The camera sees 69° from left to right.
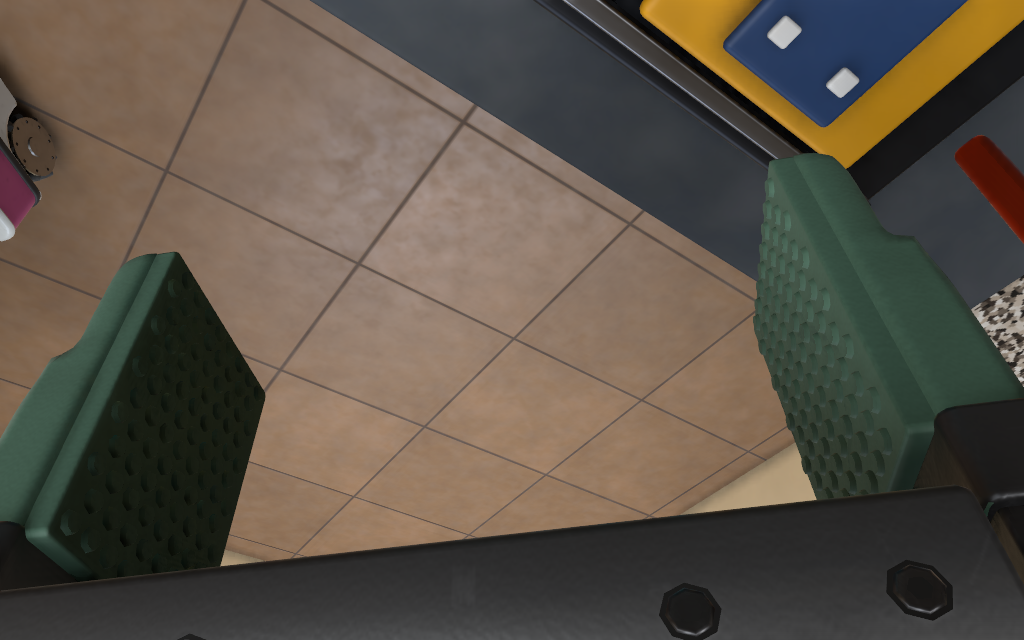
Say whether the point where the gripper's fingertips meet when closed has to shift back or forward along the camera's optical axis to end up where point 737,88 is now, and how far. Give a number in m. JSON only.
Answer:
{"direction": "forward", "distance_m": 0.184}

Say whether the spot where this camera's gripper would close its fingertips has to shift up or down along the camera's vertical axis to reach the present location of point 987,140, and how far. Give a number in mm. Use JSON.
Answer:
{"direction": "up", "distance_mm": 45}

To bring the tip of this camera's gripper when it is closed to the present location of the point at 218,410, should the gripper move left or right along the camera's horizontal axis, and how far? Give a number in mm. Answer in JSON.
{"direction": "left", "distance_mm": 45}

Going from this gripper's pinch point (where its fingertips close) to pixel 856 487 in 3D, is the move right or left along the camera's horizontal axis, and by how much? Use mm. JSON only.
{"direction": "right", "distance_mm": 48}

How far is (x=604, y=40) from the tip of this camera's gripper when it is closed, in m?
0.221

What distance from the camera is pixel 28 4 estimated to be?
48.30 inches

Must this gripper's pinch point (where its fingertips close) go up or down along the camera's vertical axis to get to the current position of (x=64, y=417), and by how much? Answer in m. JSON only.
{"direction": "down", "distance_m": 0.018}

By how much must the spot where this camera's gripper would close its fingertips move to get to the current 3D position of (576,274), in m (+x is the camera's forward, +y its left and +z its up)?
(1.540, -0.150, 0.097)

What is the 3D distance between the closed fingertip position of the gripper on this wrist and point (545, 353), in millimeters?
1724

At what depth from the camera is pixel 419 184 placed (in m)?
1.493

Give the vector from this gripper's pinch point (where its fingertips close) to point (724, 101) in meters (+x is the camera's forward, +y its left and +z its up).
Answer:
(0.195, -0.098, 0.091)

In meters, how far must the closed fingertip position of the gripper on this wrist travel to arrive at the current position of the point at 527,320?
1.638

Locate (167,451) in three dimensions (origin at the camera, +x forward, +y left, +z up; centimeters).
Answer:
(11.2, 5.2, -2.0)

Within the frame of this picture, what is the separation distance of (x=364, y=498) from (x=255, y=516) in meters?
0.365

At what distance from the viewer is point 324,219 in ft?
5.075

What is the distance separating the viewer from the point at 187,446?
117 millimetres

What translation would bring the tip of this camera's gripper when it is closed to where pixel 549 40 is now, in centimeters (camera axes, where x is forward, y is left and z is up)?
(19.1, -2.1, 11.6)

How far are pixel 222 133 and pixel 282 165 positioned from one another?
0.396 ft

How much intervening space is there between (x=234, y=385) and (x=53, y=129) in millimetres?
1531

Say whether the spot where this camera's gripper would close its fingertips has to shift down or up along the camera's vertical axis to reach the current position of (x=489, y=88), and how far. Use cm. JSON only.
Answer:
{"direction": "up", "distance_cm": 10.0}
